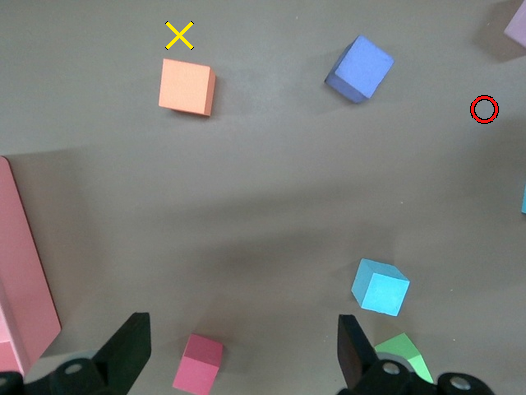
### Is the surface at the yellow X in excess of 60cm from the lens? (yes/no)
no

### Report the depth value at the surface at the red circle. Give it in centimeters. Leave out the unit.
48.9

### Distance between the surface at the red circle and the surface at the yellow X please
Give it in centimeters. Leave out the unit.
47.4

